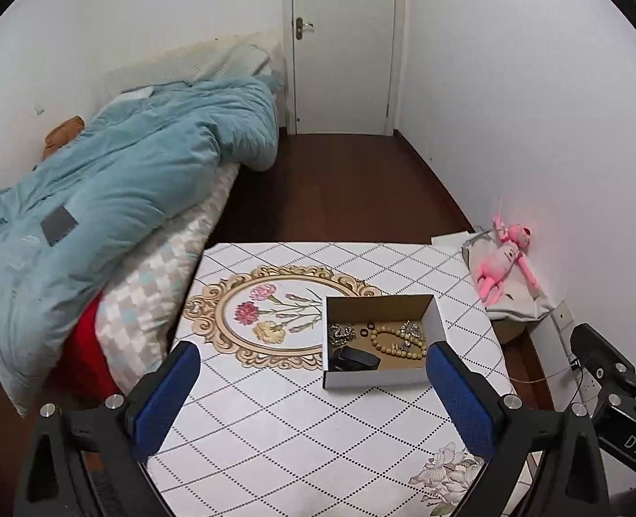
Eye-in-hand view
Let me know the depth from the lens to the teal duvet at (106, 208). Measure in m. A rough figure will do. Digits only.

0.41

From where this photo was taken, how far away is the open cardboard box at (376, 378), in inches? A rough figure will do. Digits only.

13

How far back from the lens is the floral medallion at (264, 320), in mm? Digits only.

446

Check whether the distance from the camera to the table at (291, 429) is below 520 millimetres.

Yep.

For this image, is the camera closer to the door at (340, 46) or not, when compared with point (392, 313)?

Nope.

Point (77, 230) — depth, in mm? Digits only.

361

